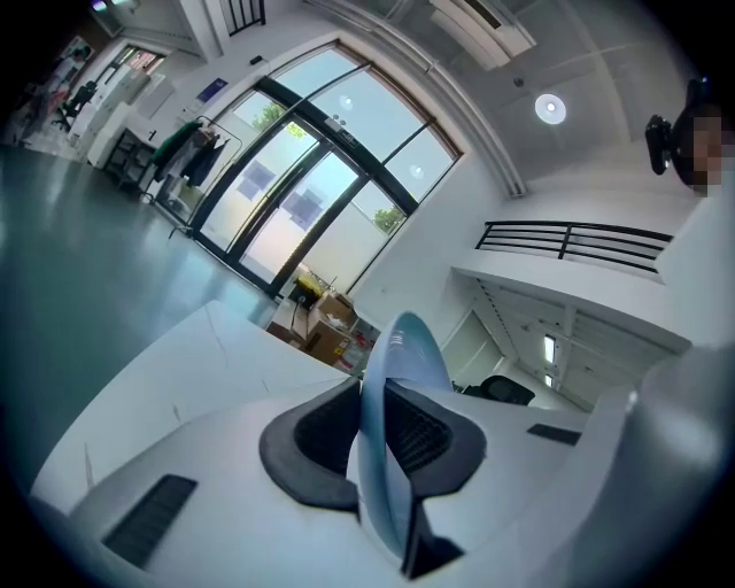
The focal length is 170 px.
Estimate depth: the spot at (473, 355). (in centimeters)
399.1
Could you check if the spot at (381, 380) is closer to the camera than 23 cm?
Yes.
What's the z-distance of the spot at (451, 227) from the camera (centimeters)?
279.9
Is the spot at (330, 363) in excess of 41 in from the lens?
Yes.
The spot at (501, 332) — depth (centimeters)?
396.9
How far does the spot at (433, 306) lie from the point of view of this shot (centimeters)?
304.3
